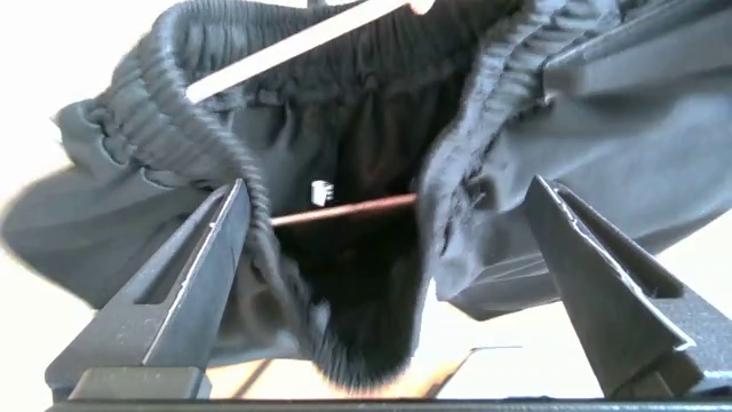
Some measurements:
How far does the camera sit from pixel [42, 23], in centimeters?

46.8

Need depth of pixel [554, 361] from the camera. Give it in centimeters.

80.3

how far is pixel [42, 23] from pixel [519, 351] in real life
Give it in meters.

0.995

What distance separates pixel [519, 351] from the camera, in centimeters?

81.3

